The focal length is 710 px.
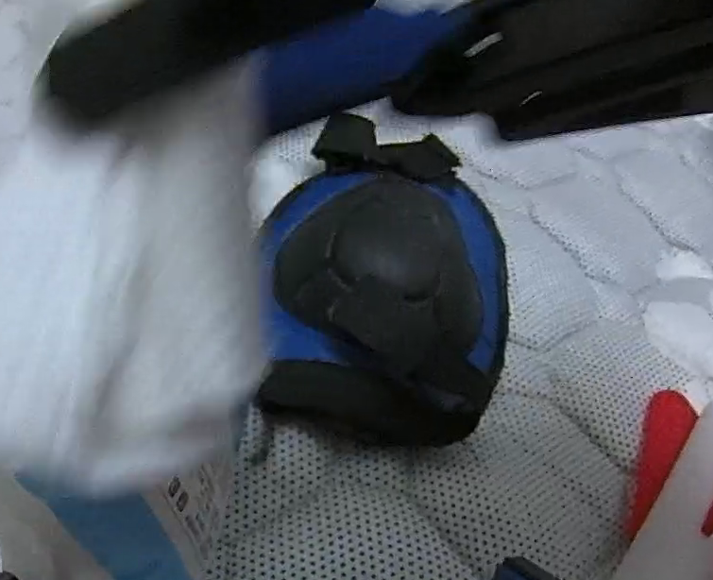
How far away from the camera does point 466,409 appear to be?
8.47 inches

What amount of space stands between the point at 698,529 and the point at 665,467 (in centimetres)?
4.0

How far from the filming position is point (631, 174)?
0.365 m

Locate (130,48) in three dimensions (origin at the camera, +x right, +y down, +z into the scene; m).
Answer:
(-0.029, -0.033, 0.087)

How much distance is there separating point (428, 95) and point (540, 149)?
26.3cm

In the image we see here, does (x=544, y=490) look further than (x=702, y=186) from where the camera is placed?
No

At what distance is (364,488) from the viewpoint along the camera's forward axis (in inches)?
8.23

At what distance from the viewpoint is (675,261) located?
322mm

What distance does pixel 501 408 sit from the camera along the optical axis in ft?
0.787

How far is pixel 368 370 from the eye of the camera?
8.56 inches

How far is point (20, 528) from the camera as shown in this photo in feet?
0.365

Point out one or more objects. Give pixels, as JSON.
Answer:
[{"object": "tissue pack", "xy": [123, 541]}]

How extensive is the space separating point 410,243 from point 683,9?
0.157 meters

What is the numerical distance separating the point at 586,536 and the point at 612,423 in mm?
50

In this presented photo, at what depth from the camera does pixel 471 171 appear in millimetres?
333

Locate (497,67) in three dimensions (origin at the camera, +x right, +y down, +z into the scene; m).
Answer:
(0.024, -0.037, 0.112)

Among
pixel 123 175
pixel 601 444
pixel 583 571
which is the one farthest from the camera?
pixel 601 444

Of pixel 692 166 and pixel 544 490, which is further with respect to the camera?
pixel 692 166
